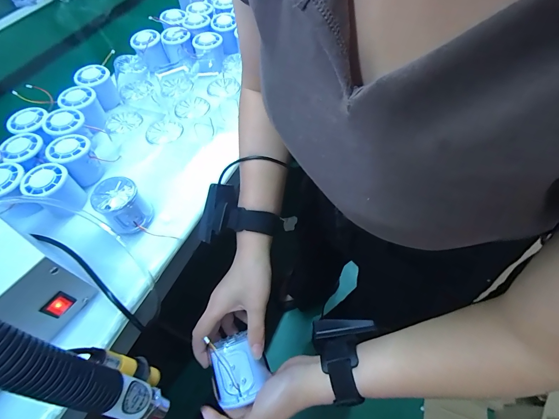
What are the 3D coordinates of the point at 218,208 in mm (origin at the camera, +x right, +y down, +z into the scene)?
(-68, -1, 339)

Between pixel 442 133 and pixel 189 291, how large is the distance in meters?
0.418

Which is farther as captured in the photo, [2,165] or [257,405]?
[2,165]

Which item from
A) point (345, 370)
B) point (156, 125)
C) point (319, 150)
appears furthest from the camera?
point (156, 125)

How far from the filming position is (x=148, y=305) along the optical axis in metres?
0.386

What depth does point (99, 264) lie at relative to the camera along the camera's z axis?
399 millimetres

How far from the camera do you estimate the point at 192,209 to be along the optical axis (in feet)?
1.599

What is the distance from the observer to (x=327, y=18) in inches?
5.67

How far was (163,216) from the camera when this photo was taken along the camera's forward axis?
17.98 inches

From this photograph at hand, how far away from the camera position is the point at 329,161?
0.642 feet

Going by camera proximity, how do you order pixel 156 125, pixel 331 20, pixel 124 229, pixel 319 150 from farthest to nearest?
pixel 156 125 → pixel 124 229 → pixel 319 150 → pixel 331 20

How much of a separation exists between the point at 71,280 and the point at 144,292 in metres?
0.080

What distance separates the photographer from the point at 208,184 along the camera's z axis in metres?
0.510

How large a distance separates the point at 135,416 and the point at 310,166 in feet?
0.749

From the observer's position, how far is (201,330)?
31.0cm

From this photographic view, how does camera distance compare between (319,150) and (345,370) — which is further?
(345,370)

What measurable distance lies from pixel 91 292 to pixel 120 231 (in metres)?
0.079

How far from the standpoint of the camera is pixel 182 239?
412mm

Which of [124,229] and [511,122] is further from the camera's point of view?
[124,229]

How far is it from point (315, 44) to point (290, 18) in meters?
0.023

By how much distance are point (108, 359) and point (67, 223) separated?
268 mm

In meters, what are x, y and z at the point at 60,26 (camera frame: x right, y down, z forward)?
(-0.611, -0.513, 0.850)

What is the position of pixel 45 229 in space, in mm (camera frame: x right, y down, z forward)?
(-325, 28, 420)
